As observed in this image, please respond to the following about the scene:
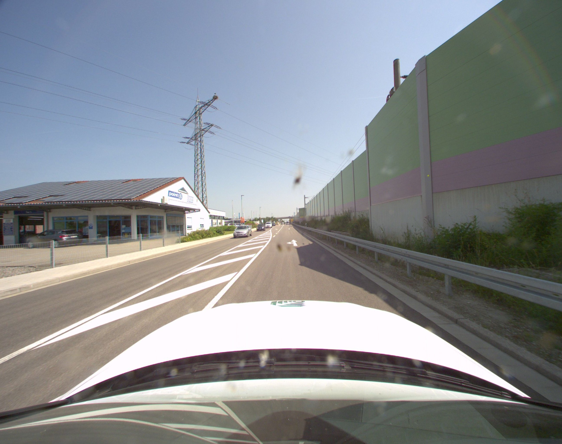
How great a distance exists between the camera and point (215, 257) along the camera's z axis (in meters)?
10.1

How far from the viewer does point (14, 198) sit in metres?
24.2

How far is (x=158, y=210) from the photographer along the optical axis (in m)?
25.3

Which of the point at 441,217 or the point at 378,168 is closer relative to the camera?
the point at 441,217

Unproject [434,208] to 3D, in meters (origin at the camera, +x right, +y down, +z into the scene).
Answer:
(4.91, -0.40, 6.90)

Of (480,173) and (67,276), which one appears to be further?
(67,276)

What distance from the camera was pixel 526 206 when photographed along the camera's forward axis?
14.4 feet

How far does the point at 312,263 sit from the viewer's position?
7.87 m

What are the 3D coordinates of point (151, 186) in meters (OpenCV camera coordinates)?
(-16.78, -4.24, 26.49)

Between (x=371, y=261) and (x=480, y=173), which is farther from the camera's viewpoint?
(x=371, y=261)

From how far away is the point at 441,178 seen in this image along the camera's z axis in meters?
6.68

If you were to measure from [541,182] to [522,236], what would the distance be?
5.86ft

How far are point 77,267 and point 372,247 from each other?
11.5m

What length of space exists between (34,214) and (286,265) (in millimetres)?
28972

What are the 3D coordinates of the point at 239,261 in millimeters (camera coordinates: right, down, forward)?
(-1814, 1608, 8364)

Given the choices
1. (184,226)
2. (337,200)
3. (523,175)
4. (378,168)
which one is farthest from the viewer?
(184,226)

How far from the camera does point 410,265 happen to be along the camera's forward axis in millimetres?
6621

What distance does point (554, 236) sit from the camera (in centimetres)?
373

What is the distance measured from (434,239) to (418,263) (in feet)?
5.45

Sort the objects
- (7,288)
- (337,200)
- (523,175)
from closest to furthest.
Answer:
(523,175) < (7,288) < (337,200)

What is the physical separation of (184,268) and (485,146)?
9.93 m

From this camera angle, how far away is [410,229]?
805 centimetres

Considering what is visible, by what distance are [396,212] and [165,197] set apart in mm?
26200
